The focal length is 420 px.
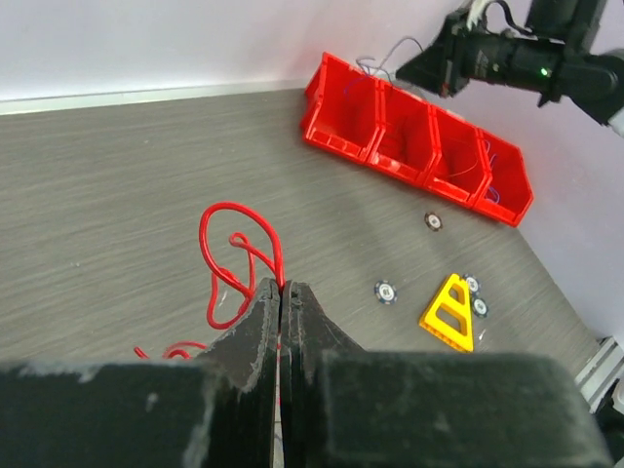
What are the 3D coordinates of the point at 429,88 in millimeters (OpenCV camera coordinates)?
(163, -203, 593)

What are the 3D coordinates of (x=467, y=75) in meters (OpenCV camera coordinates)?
(0.197, -0.201, 0.542)

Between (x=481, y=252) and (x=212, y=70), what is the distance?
1.953 ft

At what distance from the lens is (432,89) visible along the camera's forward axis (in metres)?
0.590

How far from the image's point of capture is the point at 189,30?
60.1 cm

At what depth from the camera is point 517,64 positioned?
499mm

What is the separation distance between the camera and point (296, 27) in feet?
2.329

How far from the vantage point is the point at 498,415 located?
32 mm

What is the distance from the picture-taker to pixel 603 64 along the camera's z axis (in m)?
0.447

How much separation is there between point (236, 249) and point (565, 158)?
0.697 metres

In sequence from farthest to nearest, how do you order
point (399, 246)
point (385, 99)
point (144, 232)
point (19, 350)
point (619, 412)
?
point (385, 99) → point (399, 246) → point (619, 412) → point (144, 232) → point (19, 350)

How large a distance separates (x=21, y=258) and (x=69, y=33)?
0.931ft

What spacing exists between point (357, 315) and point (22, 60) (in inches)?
21.88

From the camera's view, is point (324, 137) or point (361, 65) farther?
point (361, 65)

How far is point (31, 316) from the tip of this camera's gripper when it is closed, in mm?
409

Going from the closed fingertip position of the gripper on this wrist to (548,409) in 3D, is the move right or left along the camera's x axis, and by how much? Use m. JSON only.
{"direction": "right", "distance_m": 0.027}

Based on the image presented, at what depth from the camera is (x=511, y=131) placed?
929 mm

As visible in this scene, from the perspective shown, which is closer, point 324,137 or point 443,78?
point 443,78

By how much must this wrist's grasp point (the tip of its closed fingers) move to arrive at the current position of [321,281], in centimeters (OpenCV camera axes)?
(2.3, 5.1, 47.5)

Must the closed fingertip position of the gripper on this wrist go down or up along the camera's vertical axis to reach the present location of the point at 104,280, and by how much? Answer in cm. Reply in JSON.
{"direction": "down", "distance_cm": 3.6}

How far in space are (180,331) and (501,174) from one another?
75.1cm

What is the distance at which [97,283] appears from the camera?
47.8cm

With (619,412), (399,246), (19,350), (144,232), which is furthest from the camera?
(399,246)

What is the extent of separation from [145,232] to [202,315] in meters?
0.130

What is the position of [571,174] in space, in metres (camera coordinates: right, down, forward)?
(0.521, -0.120, 0.863)

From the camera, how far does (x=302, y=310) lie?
110 mm
